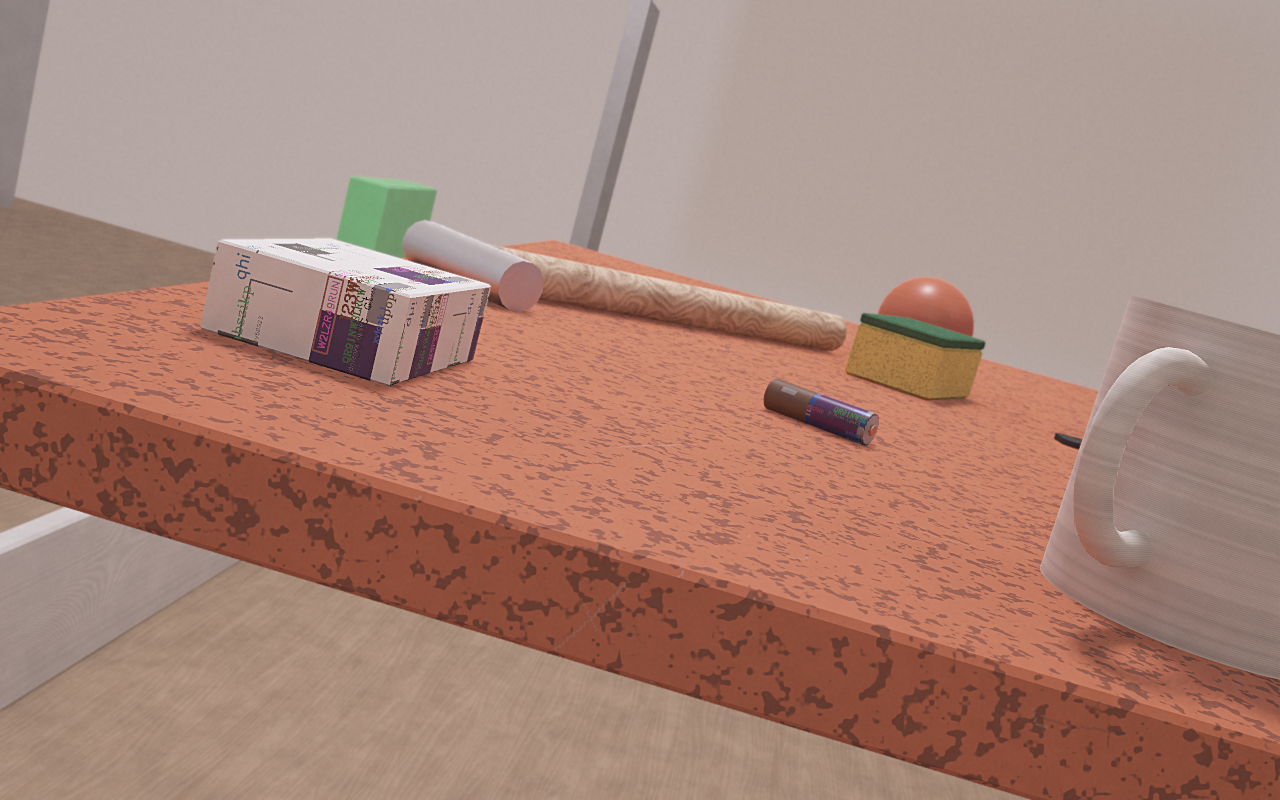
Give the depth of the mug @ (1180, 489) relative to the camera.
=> Depth: 356 mm.
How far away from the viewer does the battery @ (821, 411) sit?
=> About 554 mm.
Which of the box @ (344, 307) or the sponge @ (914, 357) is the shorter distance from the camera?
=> The box, by the look of it.
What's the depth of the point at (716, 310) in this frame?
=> Close to 808 mm.
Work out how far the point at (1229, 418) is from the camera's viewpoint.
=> Estimated at 349 mm.
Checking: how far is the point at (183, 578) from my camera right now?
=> Roughly 1916 mm from the viewpoint.
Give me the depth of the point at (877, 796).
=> It's 1899 mm away.
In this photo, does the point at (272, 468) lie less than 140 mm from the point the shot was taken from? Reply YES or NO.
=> NO
